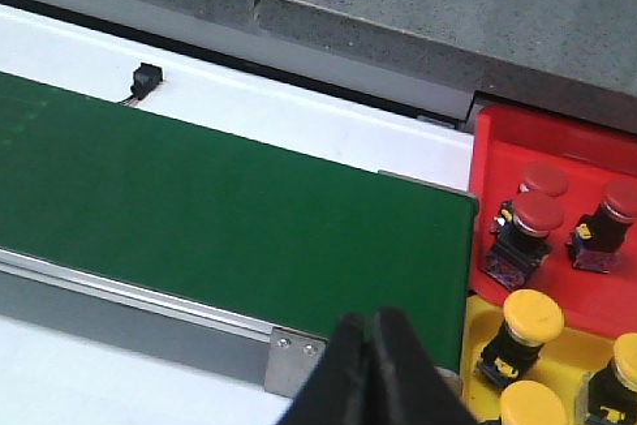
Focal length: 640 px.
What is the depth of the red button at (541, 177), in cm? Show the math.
Actual span ≈ 3.4 cm
Edges: (523, 172), (566, 184)
Span in pixels = √((566 − 523)² + (184 − 172)²) = 45 px
Distance = focal length × actual span / span in pixels = 640 × 3.4 / 45 = 48.4 cm
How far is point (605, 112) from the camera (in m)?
0.59
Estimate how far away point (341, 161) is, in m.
0.59
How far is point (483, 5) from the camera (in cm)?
65.2
